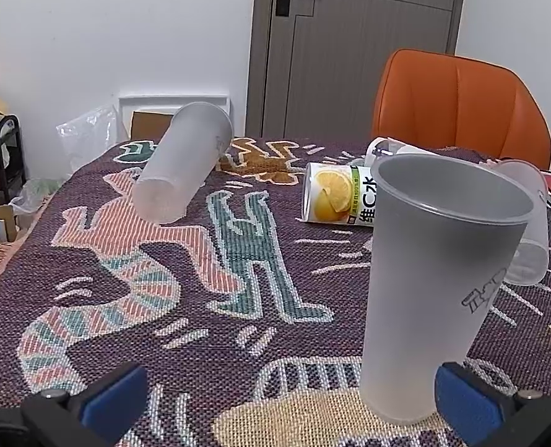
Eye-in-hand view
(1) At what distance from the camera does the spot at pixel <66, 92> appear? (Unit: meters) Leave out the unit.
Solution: 1.72
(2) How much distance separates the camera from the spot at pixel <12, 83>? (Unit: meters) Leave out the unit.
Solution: 1.65
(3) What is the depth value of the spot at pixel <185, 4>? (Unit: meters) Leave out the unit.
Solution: 1.63
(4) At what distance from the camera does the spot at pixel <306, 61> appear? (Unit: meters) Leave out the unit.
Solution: 1.79
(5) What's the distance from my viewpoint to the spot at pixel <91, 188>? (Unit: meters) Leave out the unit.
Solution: 0.51
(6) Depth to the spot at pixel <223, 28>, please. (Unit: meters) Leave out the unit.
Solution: 1.70
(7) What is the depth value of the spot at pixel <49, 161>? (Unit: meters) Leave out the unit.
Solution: 1.82
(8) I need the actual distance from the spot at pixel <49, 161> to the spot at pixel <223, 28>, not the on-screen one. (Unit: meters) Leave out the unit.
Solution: 0.92
